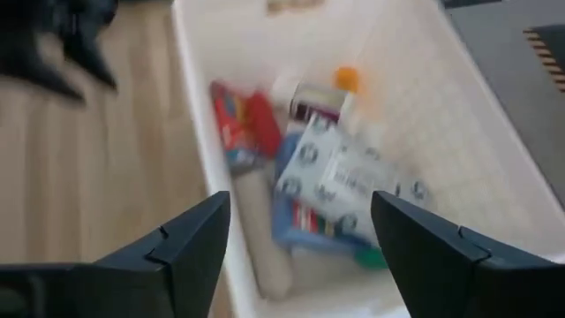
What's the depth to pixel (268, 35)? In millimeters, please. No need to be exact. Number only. 409
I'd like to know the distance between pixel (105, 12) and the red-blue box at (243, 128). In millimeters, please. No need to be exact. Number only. 232
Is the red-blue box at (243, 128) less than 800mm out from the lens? Yes.
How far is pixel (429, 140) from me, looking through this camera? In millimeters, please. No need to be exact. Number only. 402
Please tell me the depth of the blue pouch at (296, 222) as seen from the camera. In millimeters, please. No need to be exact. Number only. 374
